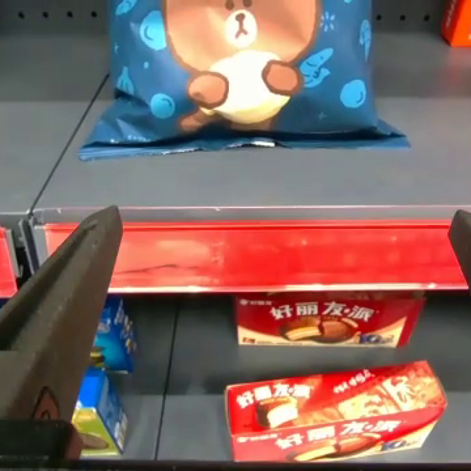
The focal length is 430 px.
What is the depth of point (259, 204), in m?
0.243
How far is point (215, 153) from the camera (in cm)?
28.4
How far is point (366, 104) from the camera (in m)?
0.284
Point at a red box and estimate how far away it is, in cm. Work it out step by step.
Pixel: (339, 401)
Opposite edges: (228, 429), (446, 402)
Apparent size = sqrt((446 - 228)^2 + (429 - 402)^2) = 220 px
True size: about 24.9 cm
Depth = focal length * true size / apparent size = 430 * 24.9 / 220 = 48.7 cm
